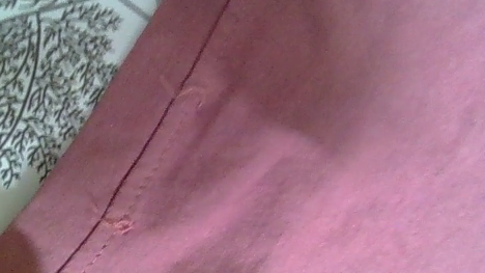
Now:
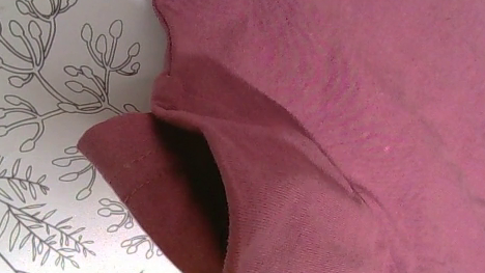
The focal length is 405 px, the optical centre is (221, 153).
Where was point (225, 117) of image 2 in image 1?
out of view
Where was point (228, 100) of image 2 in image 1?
out of view
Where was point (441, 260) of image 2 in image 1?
out of view
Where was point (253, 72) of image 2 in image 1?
out of view
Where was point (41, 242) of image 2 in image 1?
out of view
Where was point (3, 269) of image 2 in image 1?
out of view
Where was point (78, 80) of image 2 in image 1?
out of view
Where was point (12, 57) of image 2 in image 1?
out of view
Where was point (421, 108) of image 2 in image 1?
out of view
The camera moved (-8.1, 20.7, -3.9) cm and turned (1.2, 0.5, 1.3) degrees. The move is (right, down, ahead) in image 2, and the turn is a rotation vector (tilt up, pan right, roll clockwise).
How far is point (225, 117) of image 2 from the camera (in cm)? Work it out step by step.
In image 1: out of view, so can't triangulate
Depth ~ 15.0 cm
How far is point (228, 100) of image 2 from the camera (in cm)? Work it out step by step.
In image 1: out of view, so can't triangulate
Depth ~ 15.1 cm
